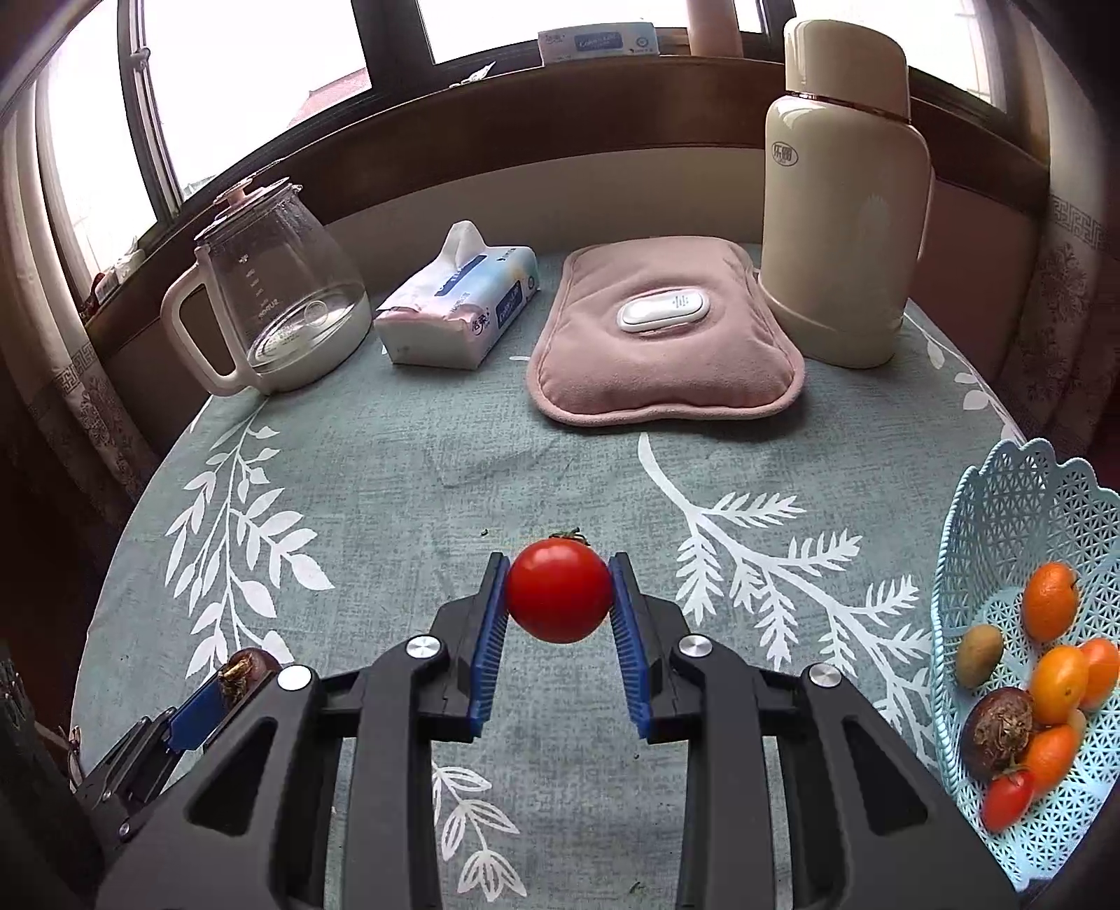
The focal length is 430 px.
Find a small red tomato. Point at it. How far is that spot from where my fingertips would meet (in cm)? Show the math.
Where the fingertips would meet: at (558, 578), depth ~ 12.9 cm
Small red tomato: at (558, 586), depth ~ 10.2 cm
Forward = object depth - fingertip depth = 10.2 - 12.9 = -2.7 cm
Right of the fingertips ~ 0.0 cm
Down from the fingertips ~ -0.6 cm
Straight-line distance = sqrt(forward**2 + right**2 + down**2) = sqrt((-2.7)**2 + 0.0**2 + (-0.6)**2) = 2.8 cm
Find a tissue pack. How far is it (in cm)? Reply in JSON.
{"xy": [449, 314], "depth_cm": 28.9}
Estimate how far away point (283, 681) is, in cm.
6.1
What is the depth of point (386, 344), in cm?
32.9
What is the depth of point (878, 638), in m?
0.14
